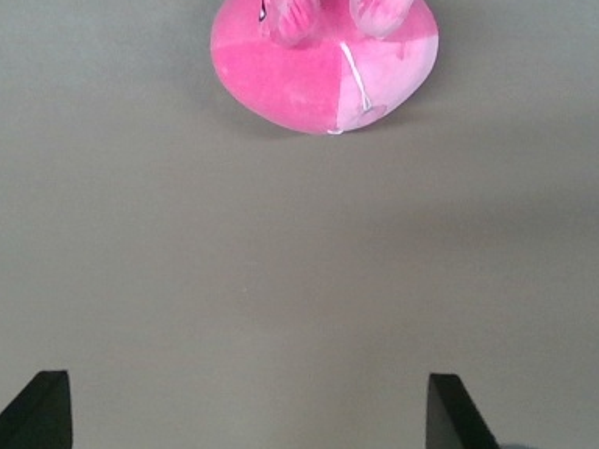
To grasp the pink toy at (325, 41), the jaws have to slide right.
Aiming the end effector at the pink toy at (325, 41) requires, in the camera image, a move up.
